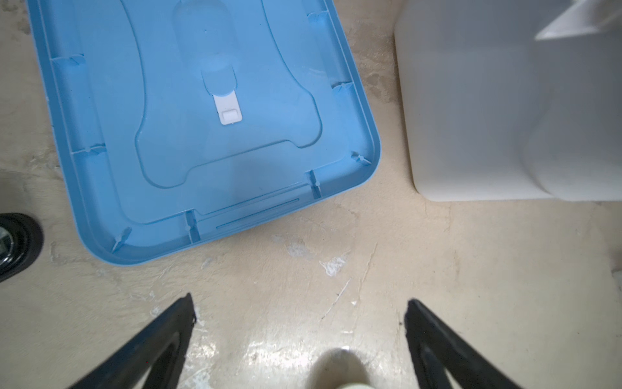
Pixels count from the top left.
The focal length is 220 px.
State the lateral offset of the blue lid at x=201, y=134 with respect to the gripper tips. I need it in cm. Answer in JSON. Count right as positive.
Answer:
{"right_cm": -8.0}
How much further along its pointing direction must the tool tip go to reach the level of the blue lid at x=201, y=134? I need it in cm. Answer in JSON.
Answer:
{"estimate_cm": 12.4}
